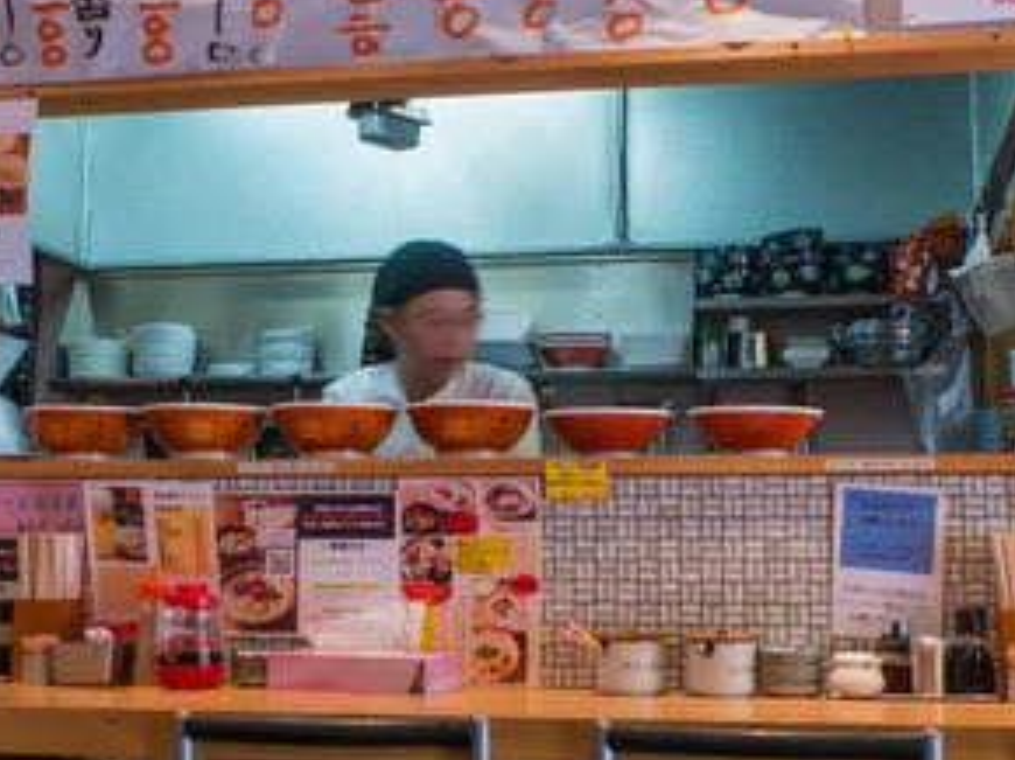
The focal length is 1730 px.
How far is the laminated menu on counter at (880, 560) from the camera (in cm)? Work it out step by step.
Edge pixels: (885, 484), (885, 637)
Real span: about 24.5 cm
Apparent span = 637 - 484 = 153 px
Depth = focal length * real span / apparent span = 1730 * 24.5 / 153 = 277.0 cm
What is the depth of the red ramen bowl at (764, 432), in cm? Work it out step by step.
Edge pixels: (690, 416), (822, 416)
Real span: about 21.9 cm
Apparent span = 822 - 690 = 132 px
Depth = focal length * real span / apparent span = 1730 * 21.9 / 132 = 287.0 cm
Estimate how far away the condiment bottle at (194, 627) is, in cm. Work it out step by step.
Edge pixels: (190, 577), (190, 690)
Real span: about 17.9 cm
Apparent span = 690 - 577 = 113 px
Depth = focal length * real span / apparent span = 1730 * 17.9 / 113 = 274.0 cm
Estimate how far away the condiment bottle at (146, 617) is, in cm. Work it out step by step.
Edge pixels: (154, 564), (143, 686)
Real span: about 20.0 cm
Apparent span = sqrt((154 - 143)^2 + (686 - 564)^2) = 122 px
Depth = focal length * real span / apparent span = 1730 * 20.0 / 122 = 283.6 cm
